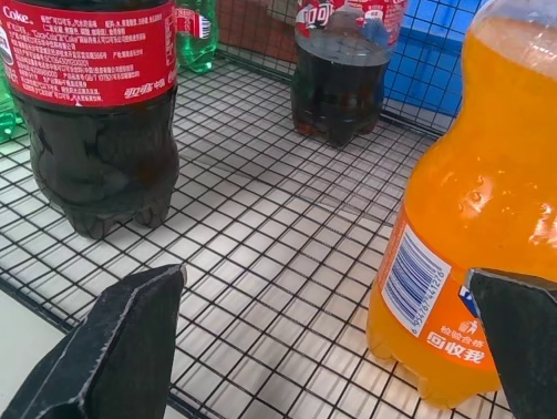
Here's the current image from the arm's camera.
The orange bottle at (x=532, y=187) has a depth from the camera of 11 centimeters.
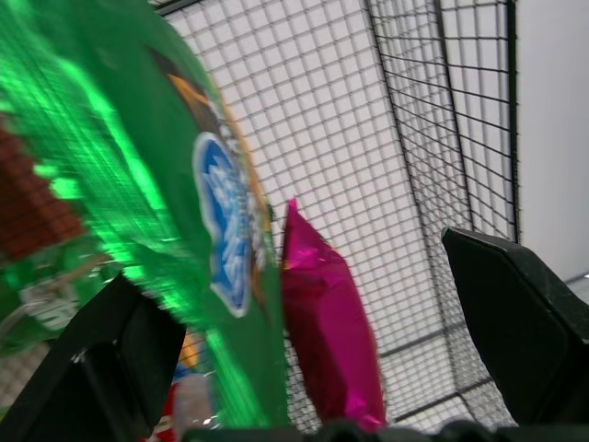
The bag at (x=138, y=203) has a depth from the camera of 7 centimeters.
